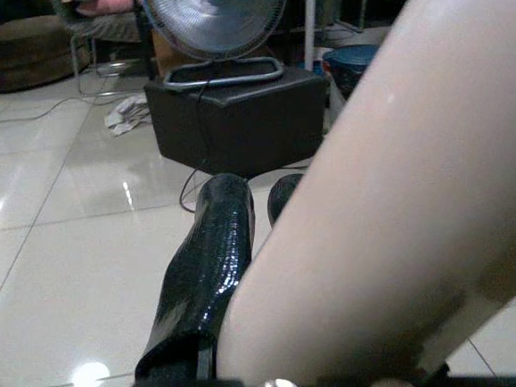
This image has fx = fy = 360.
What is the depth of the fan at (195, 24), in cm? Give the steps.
Real size ≈ 35.7 cm
Endpoints: (152, 24), (276, 24)
Apparent size = 276 − 152 = 124 px
Depth = focal length × real size ÷ apparent size = 360 × 35.7 ÷ 124 = 103.6 cm
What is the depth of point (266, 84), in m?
1.056
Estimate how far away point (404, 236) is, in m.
0.054
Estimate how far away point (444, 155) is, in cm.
4.8
